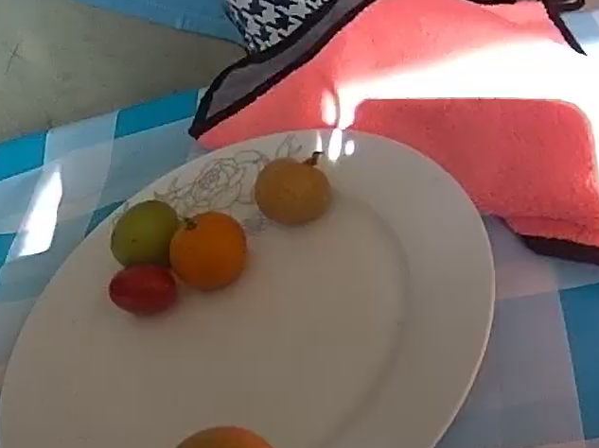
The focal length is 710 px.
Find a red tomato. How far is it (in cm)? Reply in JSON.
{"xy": [144, 288], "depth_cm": 28.5}
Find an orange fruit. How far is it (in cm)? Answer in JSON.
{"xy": [207, 254], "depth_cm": 27.2}
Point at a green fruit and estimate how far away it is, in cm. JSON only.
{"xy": [144, 232], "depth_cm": 29.3}
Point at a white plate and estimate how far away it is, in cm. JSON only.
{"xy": [349, 339], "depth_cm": 23.8}
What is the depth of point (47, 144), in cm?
44.1
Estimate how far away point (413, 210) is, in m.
0.252
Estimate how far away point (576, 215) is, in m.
0.210
